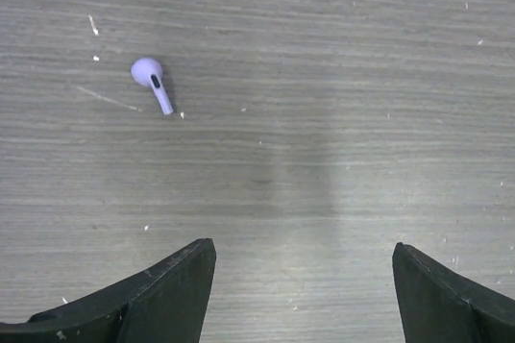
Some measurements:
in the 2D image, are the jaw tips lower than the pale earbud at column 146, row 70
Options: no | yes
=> yes
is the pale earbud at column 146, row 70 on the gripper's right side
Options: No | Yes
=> No
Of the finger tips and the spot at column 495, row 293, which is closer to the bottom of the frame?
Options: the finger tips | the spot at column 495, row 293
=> the spot at column 495, row 293
